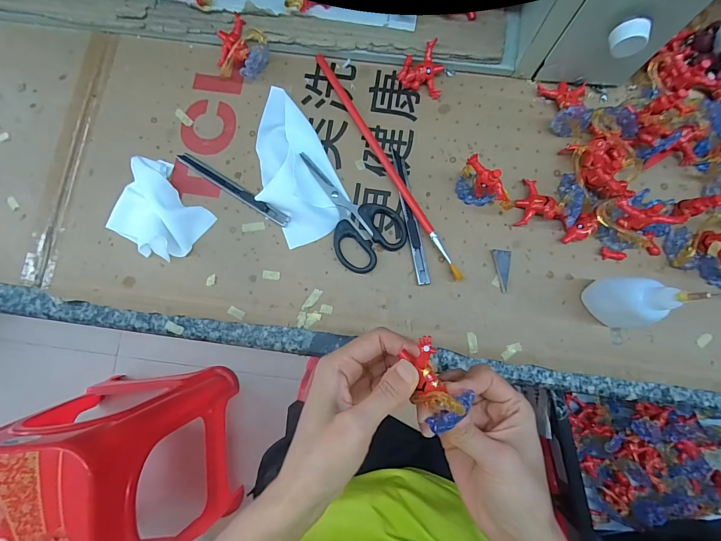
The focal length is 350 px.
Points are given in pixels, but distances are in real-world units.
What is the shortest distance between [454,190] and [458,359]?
160 millimetres

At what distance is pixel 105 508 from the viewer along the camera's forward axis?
0.564 meters

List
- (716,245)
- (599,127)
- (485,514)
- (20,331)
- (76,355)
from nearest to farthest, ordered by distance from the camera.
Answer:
(485,514) → (716,245) → (599,127) → (20,331) → (76,355)

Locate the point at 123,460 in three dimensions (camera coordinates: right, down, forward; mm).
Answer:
(-419, 335, 610)

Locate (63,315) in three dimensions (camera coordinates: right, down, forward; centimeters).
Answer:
(-28.5, 4.4, 33.4)

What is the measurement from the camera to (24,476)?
54.4 cm

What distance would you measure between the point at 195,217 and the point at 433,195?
22.5cm

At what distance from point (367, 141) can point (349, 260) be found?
120mm

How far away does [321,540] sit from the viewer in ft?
1.060

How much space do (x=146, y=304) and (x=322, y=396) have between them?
8.28 inches

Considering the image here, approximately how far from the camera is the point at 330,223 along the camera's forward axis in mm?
333

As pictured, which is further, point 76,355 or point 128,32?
point 76,355

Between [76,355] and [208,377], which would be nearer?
[208,377]

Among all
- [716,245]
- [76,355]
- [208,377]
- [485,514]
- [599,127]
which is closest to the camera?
[485,514]

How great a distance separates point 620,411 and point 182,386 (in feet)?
2.991

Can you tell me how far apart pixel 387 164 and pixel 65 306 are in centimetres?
33.6

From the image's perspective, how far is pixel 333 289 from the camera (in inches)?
12.76

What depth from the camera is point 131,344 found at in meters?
1.083

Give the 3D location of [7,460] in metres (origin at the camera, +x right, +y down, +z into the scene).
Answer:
(-0.565, 0.303, 0.551)

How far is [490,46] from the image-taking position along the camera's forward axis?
0.352 m

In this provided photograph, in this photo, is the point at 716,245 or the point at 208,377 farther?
the point at 208,377

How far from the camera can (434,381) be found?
219 mm

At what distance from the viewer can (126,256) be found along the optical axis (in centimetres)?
32.8
